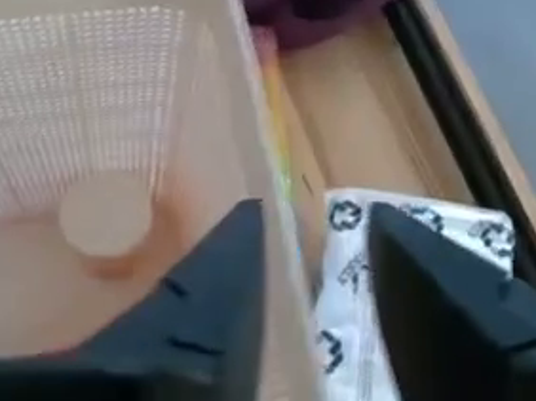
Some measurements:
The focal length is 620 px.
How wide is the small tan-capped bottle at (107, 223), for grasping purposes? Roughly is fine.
about 4 cm

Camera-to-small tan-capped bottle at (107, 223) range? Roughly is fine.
about 30 cm

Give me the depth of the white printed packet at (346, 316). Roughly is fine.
about 33 cm

